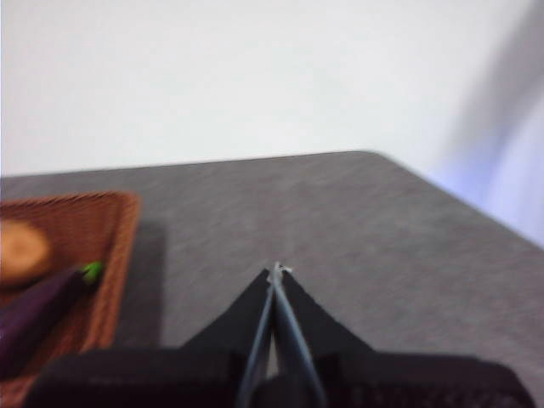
What's the range from the camera to the potato at pixel (19,247)? -> Approx. 33.5cm.
Relative to the camera, is the purple eggplant at pixel (38,310) nearer than the surface at (504,246)? -> Yes.
As seen in the photo, which lies farther from the camera: the surface at (452,281) or the surface at (110,135)? -> The surface at (110,135).
Depth to the surface at (162,129), please. -> Approx. 70.8cm.
How far away from the viewer does the surface at (263,146) sit? -> Approx. 77.0cm.
